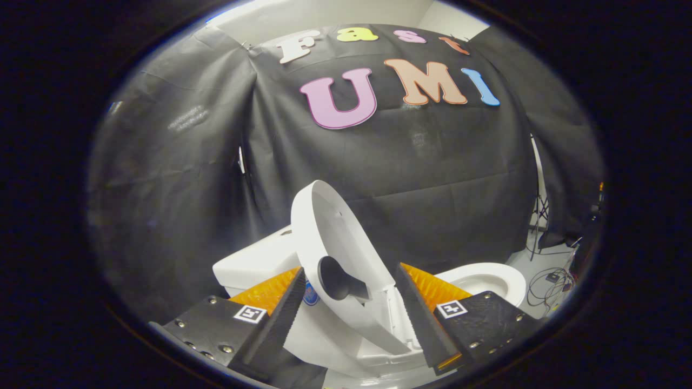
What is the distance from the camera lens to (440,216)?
2.166 feet

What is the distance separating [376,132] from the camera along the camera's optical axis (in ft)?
2.075

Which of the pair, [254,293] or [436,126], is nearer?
[254,293]

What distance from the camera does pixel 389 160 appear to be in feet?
2.121

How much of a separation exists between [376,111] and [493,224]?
0.804m

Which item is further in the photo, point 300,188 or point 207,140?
point 300,188

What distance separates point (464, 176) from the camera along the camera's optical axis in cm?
63.0

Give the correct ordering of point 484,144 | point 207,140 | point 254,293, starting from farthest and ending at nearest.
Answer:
point 484,144 → point 207,140 → point 254,293

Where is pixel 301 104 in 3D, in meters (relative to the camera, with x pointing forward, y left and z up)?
(0.626, 0.207, 0.477)

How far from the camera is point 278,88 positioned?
2.001ft

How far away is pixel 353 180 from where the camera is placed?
2.186 ft

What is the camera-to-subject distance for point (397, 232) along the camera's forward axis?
2.259 feet

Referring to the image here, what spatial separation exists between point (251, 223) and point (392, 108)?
30.04 inches

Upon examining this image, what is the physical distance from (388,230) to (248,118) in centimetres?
80.9

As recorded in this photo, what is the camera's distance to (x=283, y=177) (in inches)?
25.85

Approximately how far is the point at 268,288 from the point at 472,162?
2.720ft

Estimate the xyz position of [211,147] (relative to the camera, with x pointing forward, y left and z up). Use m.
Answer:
(0.429, 0.460, 0.208)
